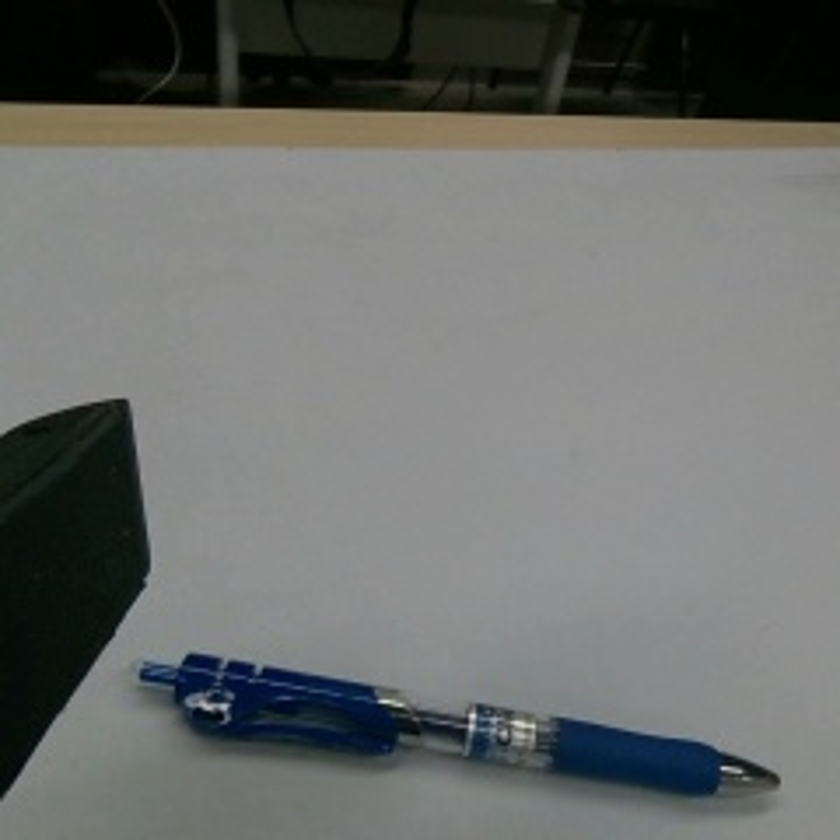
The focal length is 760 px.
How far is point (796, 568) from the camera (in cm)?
23.8
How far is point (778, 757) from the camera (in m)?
0.190
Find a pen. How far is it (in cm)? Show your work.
Pixel: (246, 701)
Edge pixels: (145, 683), (758, 792)
Size in pixels = √((758 - 145)² + (792 - 683)²) = 623 px
Physical size ≈ 14.5 cm
Distance from the camera = focal length · physical size / size in pixels = 760 · 14.5 / 623 = 17.7 cm
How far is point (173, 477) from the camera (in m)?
0.222
